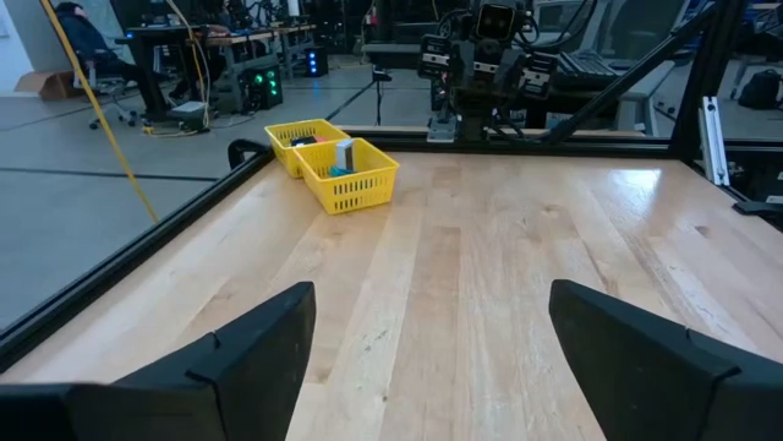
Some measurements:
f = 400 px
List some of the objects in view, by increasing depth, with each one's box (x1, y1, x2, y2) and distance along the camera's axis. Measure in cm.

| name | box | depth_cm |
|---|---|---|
| yellow plastic basket | [294, 138, 399, 214] | 52.2 |
| yellow plastic basket | [265, 119, 350, 178] | 72.5 |
| black backpack | [738, 70, 783, 110] | 346.9 |
| black desk | [116, 26, 191, 121] | 388.5 |
| black computer tower | [242, 66, 283, 111] | 447.5 |
| office chair | [73, 53, 138, 130] | 473.0 |
| black computer tower | [305, 47, 329, 77] | 500.3 |
| cardboard box | [15, 71, 84, 100] | 512.1 |

